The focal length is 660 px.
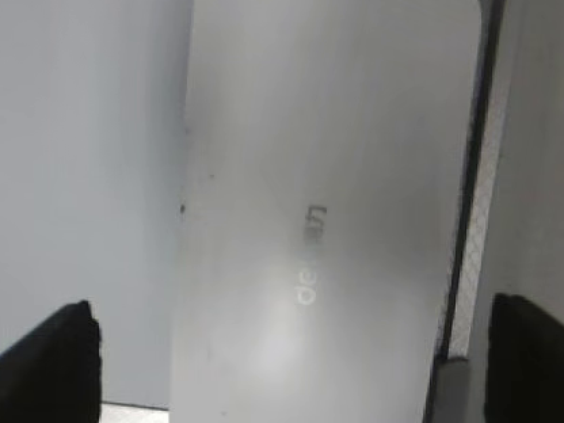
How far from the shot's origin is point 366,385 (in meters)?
0.153

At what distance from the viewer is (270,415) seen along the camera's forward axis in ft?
0.516

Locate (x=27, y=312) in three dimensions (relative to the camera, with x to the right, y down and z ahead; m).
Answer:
(-0.072, 0.029, 0.192)

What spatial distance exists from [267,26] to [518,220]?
0.283 feet

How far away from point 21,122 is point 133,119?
3.1cm

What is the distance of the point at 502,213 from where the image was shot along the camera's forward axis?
177mm

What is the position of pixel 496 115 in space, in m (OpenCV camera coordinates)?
(0.054, -0.024, 0.166)

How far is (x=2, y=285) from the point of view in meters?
0.191

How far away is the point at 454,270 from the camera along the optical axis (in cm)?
17.3

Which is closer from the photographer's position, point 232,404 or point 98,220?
point 232,404

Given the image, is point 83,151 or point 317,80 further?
point 83,151

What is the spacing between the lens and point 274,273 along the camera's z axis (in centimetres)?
14.8

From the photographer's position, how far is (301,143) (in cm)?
14.2

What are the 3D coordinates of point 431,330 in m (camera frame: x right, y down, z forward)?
(0.034, 0.027, 0.149)

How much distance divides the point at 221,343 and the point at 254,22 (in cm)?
7.2

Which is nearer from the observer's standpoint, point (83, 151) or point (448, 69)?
point (448, 69)

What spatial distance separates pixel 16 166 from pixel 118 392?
0.229 feet

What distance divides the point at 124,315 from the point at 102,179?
0.039m

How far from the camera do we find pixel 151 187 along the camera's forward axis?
0.592 feet

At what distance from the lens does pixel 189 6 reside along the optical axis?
169mm

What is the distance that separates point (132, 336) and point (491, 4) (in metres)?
0.130
